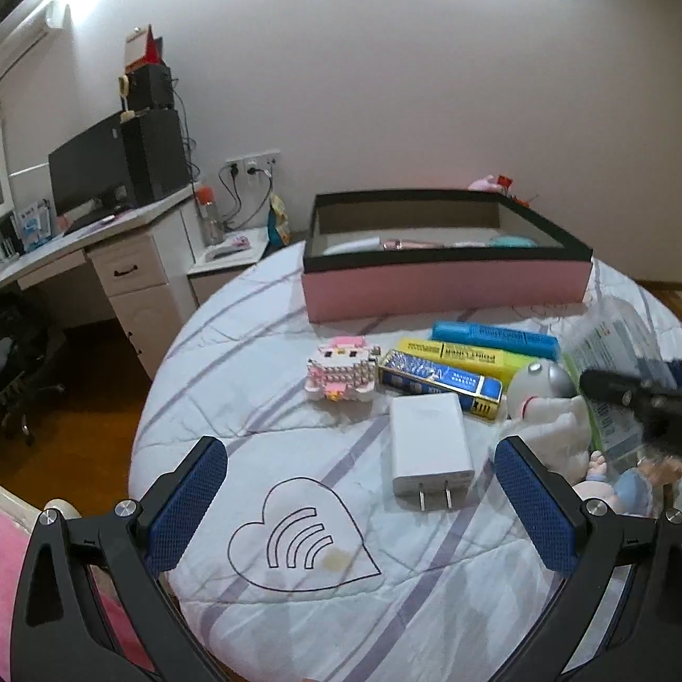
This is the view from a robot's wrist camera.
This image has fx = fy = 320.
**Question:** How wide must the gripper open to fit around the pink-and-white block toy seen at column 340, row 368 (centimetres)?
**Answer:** Around 4.3 cm

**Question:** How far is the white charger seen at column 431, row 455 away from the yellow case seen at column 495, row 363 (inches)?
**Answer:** Around 3.5 in

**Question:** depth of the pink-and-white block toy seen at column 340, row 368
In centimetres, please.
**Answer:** Around 19.1 cm

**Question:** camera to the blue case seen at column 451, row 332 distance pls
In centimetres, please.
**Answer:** Around 22.9 cm

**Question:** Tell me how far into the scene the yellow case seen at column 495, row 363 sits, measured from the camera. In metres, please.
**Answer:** Around 0.201 m

